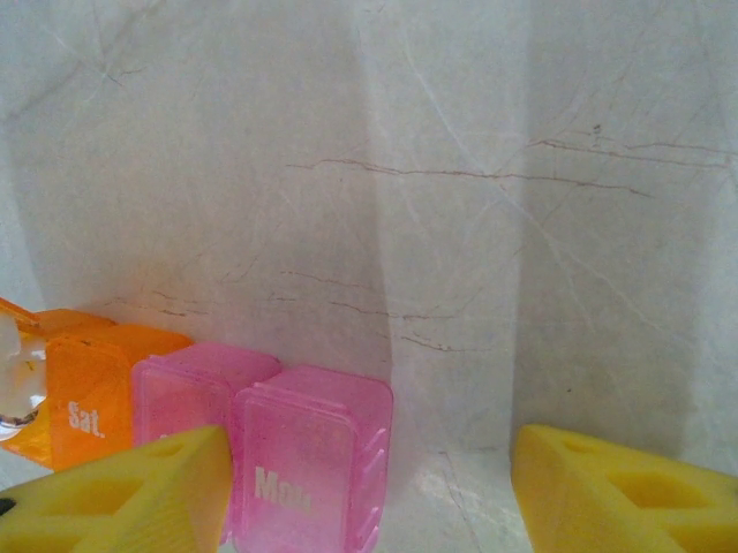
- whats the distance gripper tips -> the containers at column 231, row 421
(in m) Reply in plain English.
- Close to 0.029 metres.
